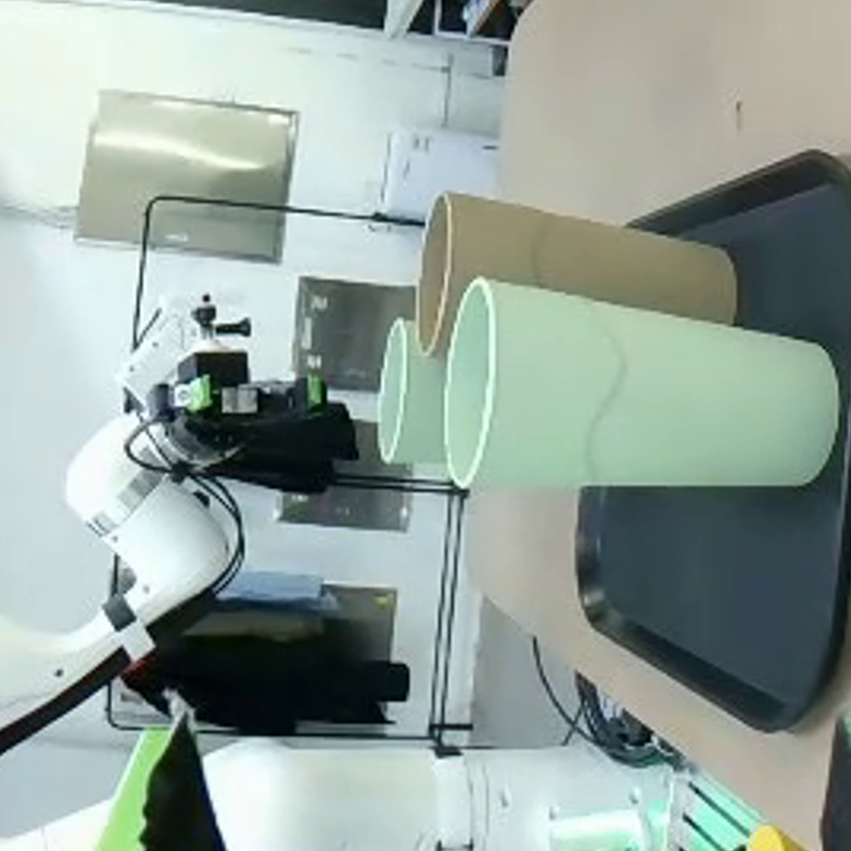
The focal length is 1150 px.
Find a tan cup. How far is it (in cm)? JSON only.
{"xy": [477, 236], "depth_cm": 55.0}
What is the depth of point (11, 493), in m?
4.00
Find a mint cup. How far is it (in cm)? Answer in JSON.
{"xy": [569, 392], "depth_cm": 44.5}
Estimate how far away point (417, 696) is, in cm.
431.3
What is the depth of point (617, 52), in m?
0.83
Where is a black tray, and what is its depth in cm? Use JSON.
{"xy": [725, 585], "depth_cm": 58.0}
